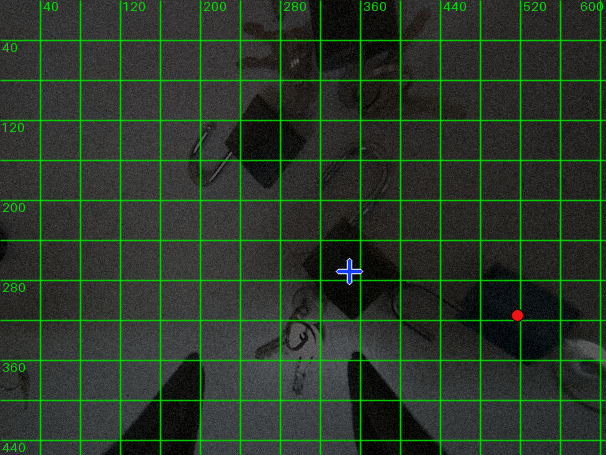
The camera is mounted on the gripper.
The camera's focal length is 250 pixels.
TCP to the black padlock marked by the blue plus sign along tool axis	0.026 meters
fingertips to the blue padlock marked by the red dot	0.087 meters
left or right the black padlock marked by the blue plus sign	right
